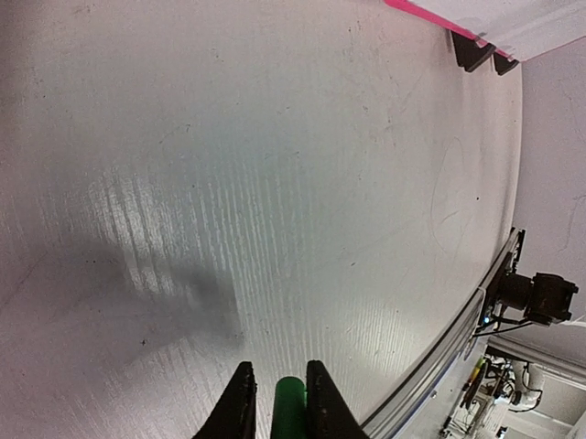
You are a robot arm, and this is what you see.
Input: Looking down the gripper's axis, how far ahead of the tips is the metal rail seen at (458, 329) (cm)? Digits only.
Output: 18.7
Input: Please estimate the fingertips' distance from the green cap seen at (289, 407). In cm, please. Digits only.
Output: 1.4
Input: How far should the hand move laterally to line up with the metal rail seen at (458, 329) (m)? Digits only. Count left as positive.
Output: -0.226
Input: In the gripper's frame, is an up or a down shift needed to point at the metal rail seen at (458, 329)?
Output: down
